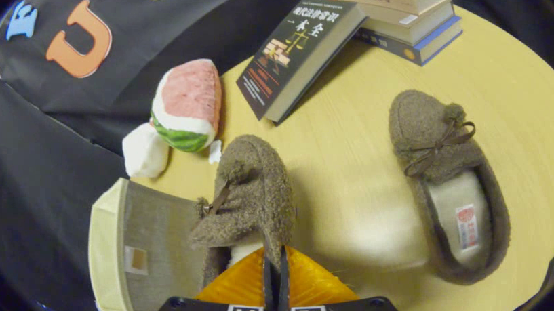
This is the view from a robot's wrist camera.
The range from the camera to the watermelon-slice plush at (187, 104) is 39 centimeters.
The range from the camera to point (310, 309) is 6 centimeters.
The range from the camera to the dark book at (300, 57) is 31 centimeters.
